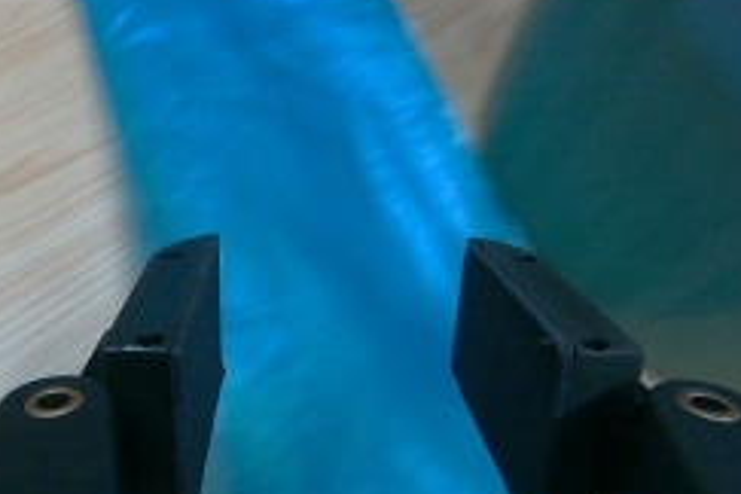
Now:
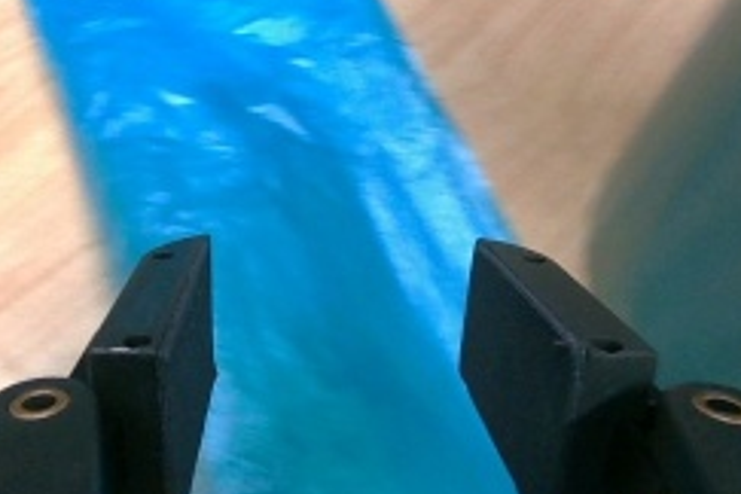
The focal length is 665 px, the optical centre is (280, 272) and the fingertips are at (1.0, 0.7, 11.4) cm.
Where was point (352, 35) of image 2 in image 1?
[354, 3]
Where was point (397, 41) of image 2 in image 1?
[395, 12]
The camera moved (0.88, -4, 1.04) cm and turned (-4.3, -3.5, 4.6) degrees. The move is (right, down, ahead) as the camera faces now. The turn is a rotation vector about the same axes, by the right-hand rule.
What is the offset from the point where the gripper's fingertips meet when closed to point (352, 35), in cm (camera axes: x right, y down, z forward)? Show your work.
In image 1: (354, 3)
Lens distortion: small
Corrected for the turn = (354, 3) rotated by (4.3, 3.5, -4.6) degrees = (374, -66)
Parallax in y = -66 - 35 = -101 px
Pixels from centre = -66 - 272 = -338 px
Depth = (focal length * move down - pixels from centre * move ahead) / parallax = (665 * (-4) - (-338) * 1.04) / (-101) = (-2660 - (-351.52)) / (-101) = -2308.48 / (-101) = 22.9 cm
Right of the camera = (x - centre x) * depth / focal length = (352 - 280) * 22.9 / 665 = 2.5 cm
Down from the camera = (y - centre y) * depth / focal length = (35 - 272) * 22.9 / 665 = -8.2 cm
Offset = (right, down, depth) - fingertips = (2.5, -8.2, 22.9) - (1.0, 0.7, 11.4) = (1.5, -8.9, 11.5) cm
Would the fingertips close on that exact spot? no
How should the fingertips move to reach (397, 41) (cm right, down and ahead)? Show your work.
In image 1: (395, 12)
Lens distortion: small
Corrected for the turn = (395, 12) rotated by (4.3, 3.5, -4.6) degrees = (418, -61)
Parallax in y = -61 - 41 = -102 px
Pixels from centre = -61 - 272 = -333 px
Depth = (focal length * move down - pixels from centre * move ahead) / parallax = (665 * (-4) - (-333) * 1.04) / (-102) = (-2660 - (-346.32)) / (-102) = -2313.68 / (-102) = 22.7 cm
Right of the camera = (x - centre x) * depth / focal length = (397 - 280) * 22.7 / 665 = 4.0 cm
Down from the camera = (y - centre y) * depth / focal length = (41 - 272) * 22.7 / 665 = -7.9 cm
Offset = (right, down, depth) - fingertips = (4.0, -7.9, 22.7) - (1.0, 0.7, 11.4) = (3.0, -8.6, 11.3) cm
Would the fingertips close on that exact spot? no
